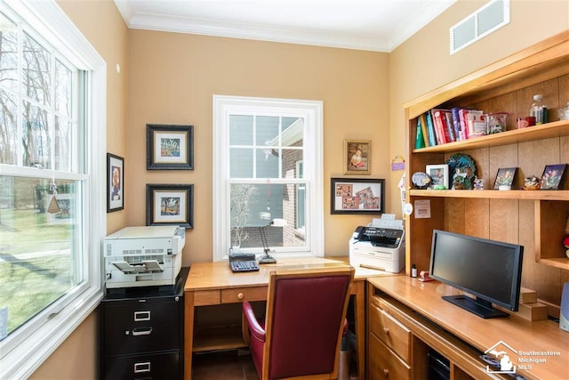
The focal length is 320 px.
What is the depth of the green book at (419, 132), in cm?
232.4
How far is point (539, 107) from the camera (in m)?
1.646
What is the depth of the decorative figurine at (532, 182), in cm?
165.4
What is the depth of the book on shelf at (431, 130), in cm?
223.2
